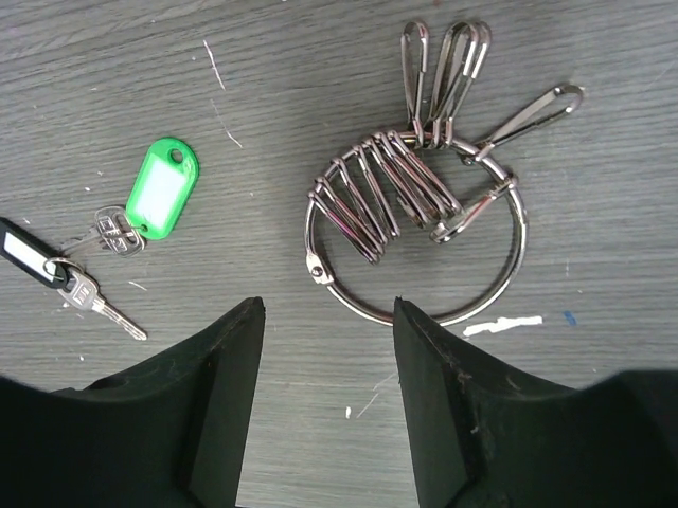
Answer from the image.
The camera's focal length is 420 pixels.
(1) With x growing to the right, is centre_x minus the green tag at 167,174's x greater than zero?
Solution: yes
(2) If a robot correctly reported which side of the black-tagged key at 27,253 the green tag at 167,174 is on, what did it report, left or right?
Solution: right
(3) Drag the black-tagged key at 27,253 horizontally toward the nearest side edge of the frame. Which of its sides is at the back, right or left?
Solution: right
